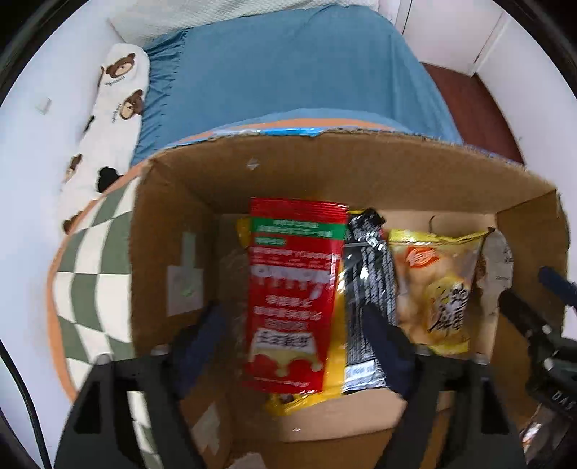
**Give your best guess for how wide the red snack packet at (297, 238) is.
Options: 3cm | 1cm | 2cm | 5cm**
5cm

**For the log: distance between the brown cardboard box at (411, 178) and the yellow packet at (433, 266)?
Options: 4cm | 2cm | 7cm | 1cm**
7cm

